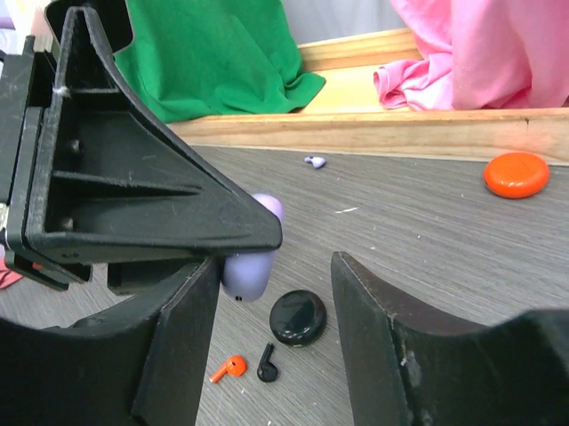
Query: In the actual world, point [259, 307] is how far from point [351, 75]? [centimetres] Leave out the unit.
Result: 42.4
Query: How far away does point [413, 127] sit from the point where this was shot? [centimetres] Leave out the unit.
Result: 36.2
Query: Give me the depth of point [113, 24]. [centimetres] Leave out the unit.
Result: 18.8
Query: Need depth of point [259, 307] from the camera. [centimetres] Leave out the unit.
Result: 32.8
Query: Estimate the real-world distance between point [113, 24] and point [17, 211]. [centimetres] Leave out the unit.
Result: 13.6
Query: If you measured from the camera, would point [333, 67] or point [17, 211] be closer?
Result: point [17, 211]
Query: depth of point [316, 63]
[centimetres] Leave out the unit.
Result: 62.0
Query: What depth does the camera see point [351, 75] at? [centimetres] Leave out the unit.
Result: 57.3
